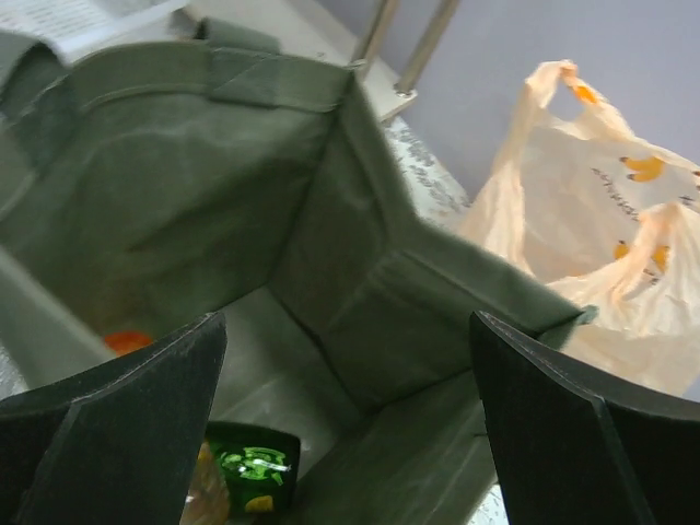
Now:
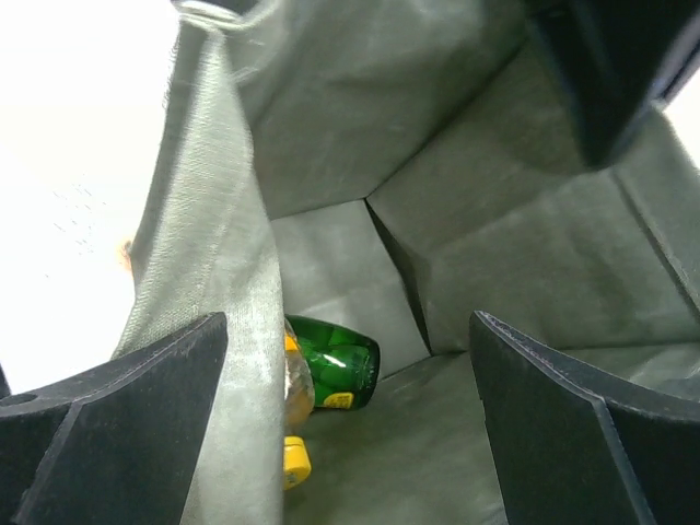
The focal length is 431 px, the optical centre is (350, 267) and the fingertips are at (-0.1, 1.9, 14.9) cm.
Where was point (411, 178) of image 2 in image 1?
[291, 263]
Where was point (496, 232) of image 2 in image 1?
[355, 306]
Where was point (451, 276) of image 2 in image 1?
[343, 346]
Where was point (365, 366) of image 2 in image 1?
[282, 463]
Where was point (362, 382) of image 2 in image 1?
[281, 479]
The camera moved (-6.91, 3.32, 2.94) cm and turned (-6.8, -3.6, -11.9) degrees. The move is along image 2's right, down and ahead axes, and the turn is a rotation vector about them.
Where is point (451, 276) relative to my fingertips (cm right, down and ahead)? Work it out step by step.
Match in image 1: (343, 346)
Lens distortion: small
With the camera's turn undone = (343, 346) rotated by (6.8, 3.6, 11.9) degrees = (359, 294)
Shift in x = 359 - 451 = -92 px
Pixels from centre = 359 - 350 = 9 px
Depth = (focal length * move right - pixels from centre * move ahead) / shift = (431 * (-6.91) - 9 * 2.94) / (-92) = (-2978.21 - 26.46) / (-92) = -3004.67 / (-92) = 32.7 cm
Right of the camera = (x - centre x) * depth / focal length = (451 - 350) * 32.7 / 431 = 7.7 cm
Down from the camera = (y - centre y) * depth / focal length = (276 - 267) * 32.7 / 431 = 0.7 cm
Offset = (right, down, depth) - fingertips = (7.7, 0.7, 32.7) - (-0.1, 1.9, 14.9) = (7.8, -1.2, 17.8) cm
Is that point where the fingertips would close? no
